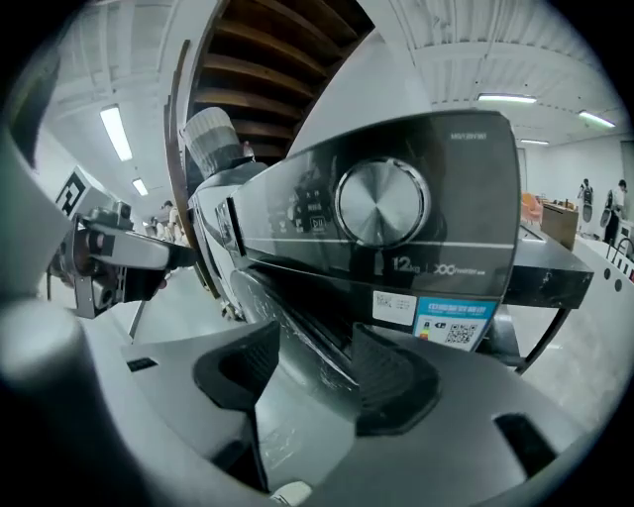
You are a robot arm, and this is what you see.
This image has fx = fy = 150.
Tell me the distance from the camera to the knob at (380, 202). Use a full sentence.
From the viewpoint of this photo, the knob at (380, 202) is 0.094 m away.

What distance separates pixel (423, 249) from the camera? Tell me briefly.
The distance from the camera to pixel (423, 249) is 0.099 m.

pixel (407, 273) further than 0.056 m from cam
Yes

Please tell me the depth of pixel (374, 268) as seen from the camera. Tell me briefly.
The z-distance from the camera to pixel (374, 268) is 0.130 m.

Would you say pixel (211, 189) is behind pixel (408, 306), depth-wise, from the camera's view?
Yes

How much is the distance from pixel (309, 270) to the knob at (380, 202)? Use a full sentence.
The distance of pixel (309, 270) from the knob at (380, 202) is about 0.121 m.

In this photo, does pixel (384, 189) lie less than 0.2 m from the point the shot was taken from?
Yes

